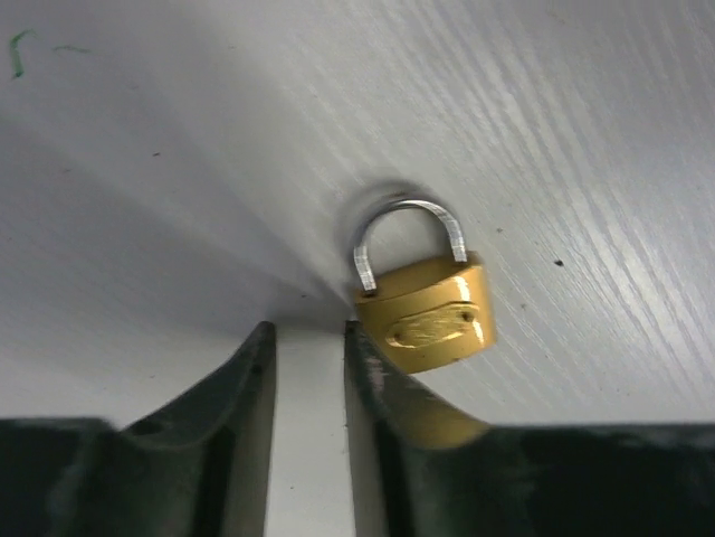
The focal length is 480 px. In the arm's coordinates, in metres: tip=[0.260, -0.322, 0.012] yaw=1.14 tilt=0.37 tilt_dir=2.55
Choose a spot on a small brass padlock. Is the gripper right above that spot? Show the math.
Small brass padlock: at (425, 307)
Going straight down, the gripper lands at: (309, 328)
Offset right in the image ≈ 0.033 m
Offset up in the image ≈ 0.013 m
Image right, in the arm's axes = (cos(yaw), sin(yaw)) = (cos(1.14), sin(1.14)) = (0.418, 0.909)
Image up, in the arm's axes = (-sin(yaw), cos(yaw)) = (-0.909, 0.418)
Move = offset right · image right + offset up · image up = 0.033 · (0.418, 0.909) + 0.013 · (-0.909, 0.418) = (0.002, 0.035) m
Goal = tip + move = (0.260, -0.322) + (0.002, 0.035) = (0.262, -0.287) m
Distance to move = √(0.002² + 0.035²) = 0.035 m
Lined up (within 0.02 m)? 0.035 ≥ 0.02, so no
